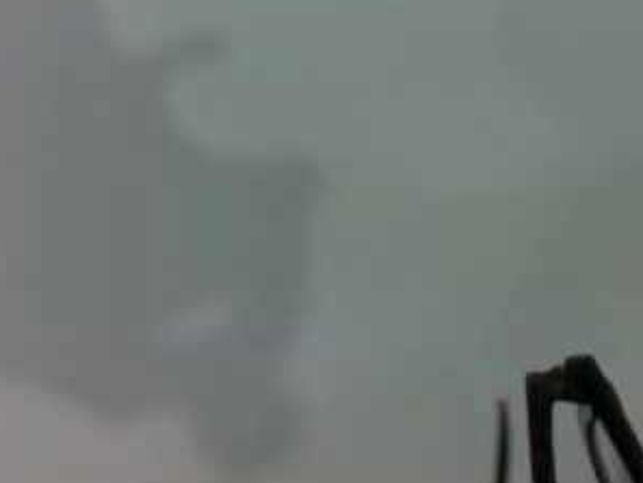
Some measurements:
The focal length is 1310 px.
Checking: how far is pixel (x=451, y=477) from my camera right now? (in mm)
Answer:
292 mm
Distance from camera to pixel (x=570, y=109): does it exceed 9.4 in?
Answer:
yes
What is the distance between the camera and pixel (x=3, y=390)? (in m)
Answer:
0.306 m
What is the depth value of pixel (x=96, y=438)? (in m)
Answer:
0.299 m
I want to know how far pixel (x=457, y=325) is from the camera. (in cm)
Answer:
30.7 cm
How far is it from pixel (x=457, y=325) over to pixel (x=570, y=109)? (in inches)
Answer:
2.6 in
